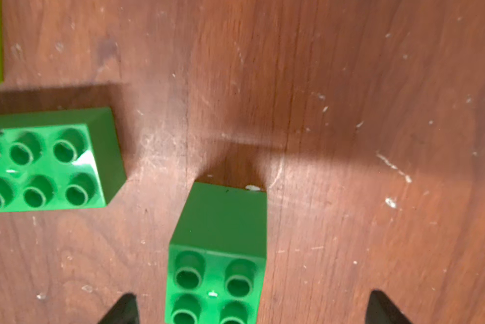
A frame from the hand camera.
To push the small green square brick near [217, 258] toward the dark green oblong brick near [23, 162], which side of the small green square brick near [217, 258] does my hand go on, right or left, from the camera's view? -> Right.
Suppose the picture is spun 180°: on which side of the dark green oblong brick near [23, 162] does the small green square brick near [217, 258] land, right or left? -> Left.
